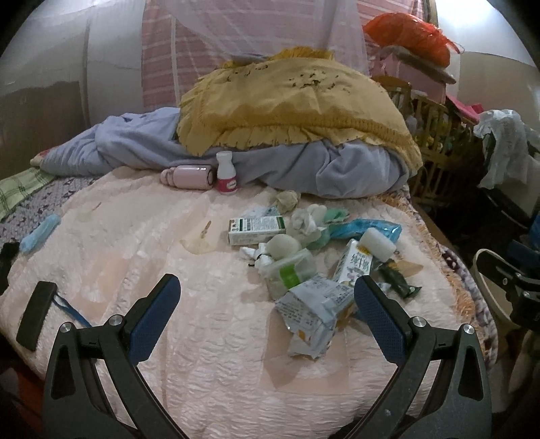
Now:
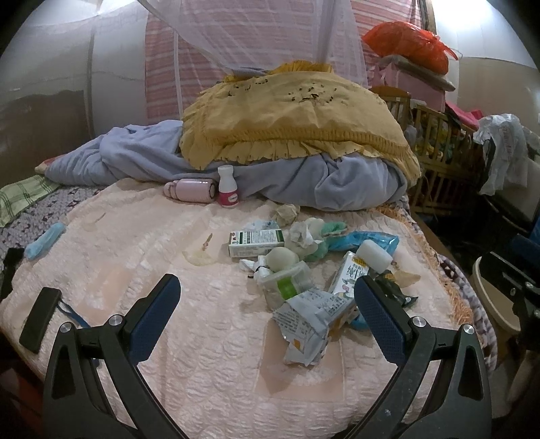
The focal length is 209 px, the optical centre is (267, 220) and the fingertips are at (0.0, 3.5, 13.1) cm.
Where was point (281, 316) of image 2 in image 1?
[285, 306]
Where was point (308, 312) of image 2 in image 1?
[314, 302]
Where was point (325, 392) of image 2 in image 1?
[331, 385]
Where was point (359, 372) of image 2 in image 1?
[366, 364]
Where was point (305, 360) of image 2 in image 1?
[311, 351]
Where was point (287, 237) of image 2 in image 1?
[288, 224]
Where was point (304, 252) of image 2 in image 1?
[307, 239]
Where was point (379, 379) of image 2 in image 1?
[385, 371]
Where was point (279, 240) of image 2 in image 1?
[281, 227]
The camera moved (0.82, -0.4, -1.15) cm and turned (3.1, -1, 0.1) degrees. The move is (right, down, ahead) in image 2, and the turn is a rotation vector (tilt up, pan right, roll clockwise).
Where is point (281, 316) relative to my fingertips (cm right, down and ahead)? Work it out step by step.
Match in image 1: (285, 306)
Lens distortion: small
Without the rotation = (285, 306) rotated by (-3.1, 1, -0.1) degrees = (289, 320)
Parallax in x = 289 - 281 = 8 px, too small to triangulate
Estimated depth ≈ 25.7 cm
Right of the camera ≈ 2.0 cm
Down from the camera ≈ 12.8 cm
Offset = (right, down, depth) - fingertips = (2.0, 12.8, 25.7) - (0.0, 3.5, 13.1) = (2.0, 9.3, 12.6) cm
Between the fingers? no
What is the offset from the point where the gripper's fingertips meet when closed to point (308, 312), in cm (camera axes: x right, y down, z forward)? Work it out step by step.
Match in image 1: (314, 302)
Lens distortion: small
Without the rotation = (314, 302) rotated by (-3.1, 1, -0.1) degrees = (319, 316)
Parallax in x = 319 - 308 = 11 px
Pixels from centre = 319 - 267 = 52 px
Depth = (focal length · move right - pixels from centre · move ahead) / parallax = (209 · 0.82 - 52 · (-1.15)) / 11 = (171.38 - (-59.8)) / 11 = 231.18 / 11 = 21.0 cm
Right of the camera ≈ 4.5 cm
Down from the camera ≈ 10.1 cm
Offset = (right, down, depth) - fingertips = (4.5, 10.1, 21.0) - (0.0, 3.5, 13.1) = (4.5, 6.6, 7.9) cm
Between the fingers? no
